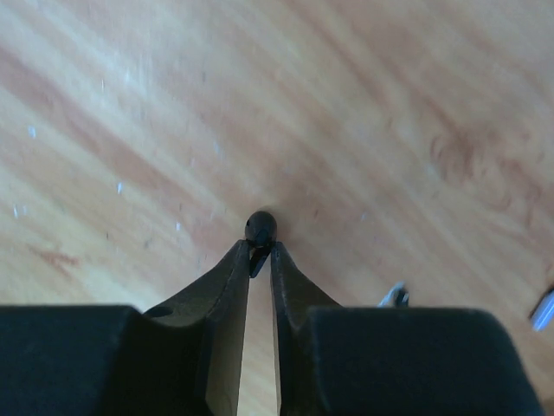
Out of the spot at pixel 365,88 and the spot at pixel 86,399, closest to the camera is the spot at pixel 86,399.
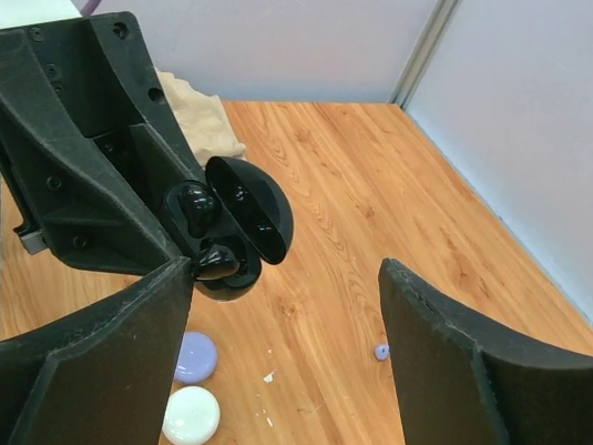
Out of the spot at pixel 423,133 and the spot at pixel 571,321, closest to the camera is the spot at pixel 571,321.
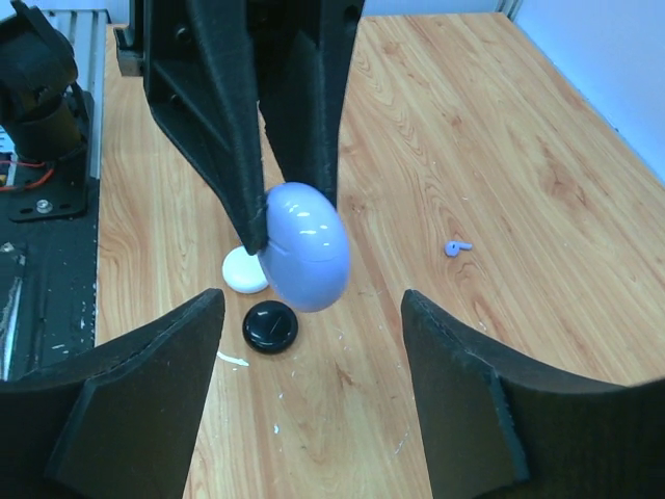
Out of the spot at pixel 163,345 and the spot at pixel 171,277, closest to the camera is the spot at pixel 163,345.
